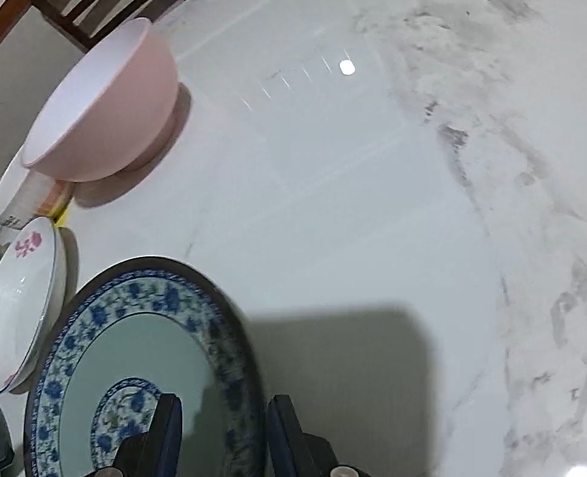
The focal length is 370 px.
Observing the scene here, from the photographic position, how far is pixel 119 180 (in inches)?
11.74

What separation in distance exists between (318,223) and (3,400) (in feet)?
1.083

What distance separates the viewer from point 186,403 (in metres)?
0.158

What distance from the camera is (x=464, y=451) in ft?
0.360

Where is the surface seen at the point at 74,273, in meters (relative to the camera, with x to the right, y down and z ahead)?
(-0.180, 0.023, 0.270)

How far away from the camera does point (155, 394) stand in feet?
0.560

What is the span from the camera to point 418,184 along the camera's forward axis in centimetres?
17.0

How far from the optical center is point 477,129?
16.9 cm

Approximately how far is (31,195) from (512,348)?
373 millimetres

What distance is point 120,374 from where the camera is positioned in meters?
0.187

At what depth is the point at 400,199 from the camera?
0.171 m

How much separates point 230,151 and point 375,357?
0.532ft

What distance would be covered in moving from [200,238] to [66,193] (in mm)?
209

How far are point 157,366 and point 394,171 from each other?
15.7cm

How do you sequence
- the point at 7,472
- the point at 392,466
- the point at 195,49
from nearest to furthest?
1. the point at 392,466
2. the point at 7,472
3. the point at 195,49

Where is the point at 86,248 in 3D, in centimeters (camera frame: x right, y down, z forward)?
(-16.9, 0.3, 27.6)

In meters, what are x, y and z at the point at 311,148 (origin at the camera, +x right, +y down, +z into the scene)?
(0.012, -0.051, 0.210)

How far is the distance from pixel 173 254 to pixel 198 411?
0.333ft

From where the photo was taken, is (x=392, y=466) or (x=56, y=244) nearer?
(x=392, y=466)

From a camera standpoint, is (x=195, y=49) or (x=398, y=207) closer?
(x=398, y=207)

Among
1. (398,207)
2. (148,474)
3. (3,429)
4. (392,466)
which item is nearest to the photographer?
(148,474)

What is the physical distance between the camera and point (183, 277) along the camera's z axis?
17.9 cm
